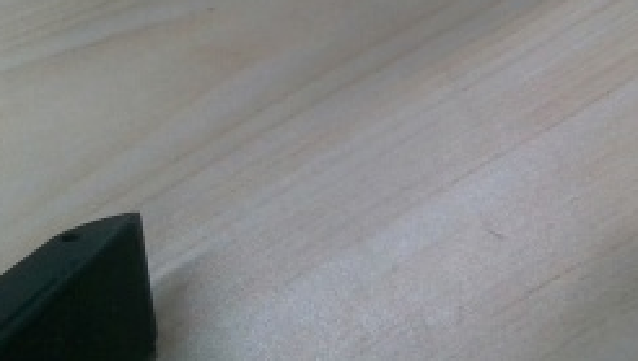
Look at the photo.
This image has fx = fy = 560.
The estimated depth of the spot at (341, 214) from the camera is 13 cm.
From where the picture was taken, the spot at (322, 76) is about 15 cm away.
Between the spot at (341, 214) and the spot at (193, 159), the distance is 4 cm.
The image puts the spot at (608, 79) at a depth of 14 cm.
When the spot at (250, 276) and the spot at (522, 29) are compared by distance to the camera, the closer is the spot at (250, 276).
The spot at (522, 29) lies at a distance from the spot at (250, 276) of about 10 cm.
